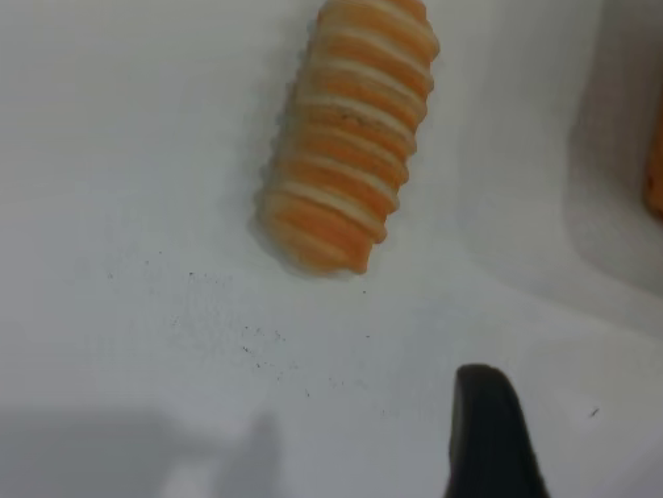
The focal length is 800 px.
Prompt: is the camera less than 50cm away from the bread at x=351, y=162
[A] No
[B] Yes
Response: B

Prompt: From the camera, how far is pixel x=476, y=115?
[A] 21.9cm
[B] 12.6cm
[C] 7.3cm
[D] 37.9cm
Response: D

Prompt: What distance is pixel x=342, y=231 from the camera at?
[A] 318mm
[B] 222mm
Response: A

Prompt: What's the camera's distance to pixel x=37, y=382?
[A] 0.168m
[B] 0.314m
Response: B

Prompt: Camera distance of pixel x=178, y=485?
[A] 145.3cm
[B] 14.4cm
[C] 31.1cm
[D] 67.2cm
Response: C

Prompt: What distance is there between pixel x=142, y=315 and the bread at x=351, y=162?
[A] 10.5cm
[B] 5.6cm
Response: A

